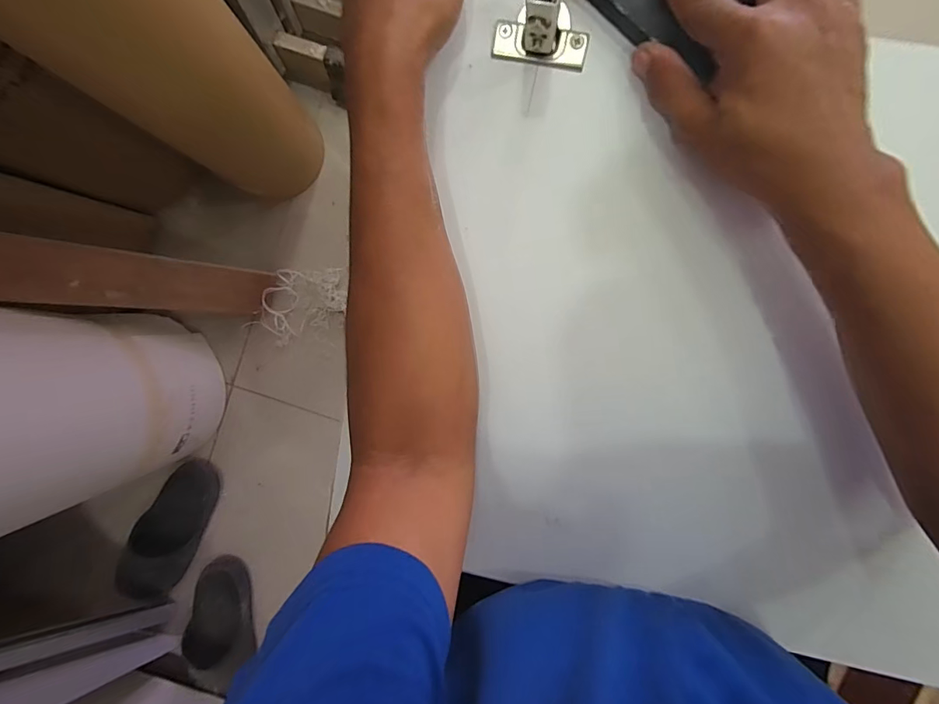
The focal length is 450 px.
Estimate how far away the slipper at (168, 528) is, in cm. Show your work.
Opposite edges: (204, 459), (135, 599)
True size parallel to the image plane ≈ 28.4 cm
Apparent size = √((204 - 135)² + (599 - 459)²) = 156 px
Depth = focal length × true size / apparent size = 450 × 28.4 / 156 = 81.9 cm
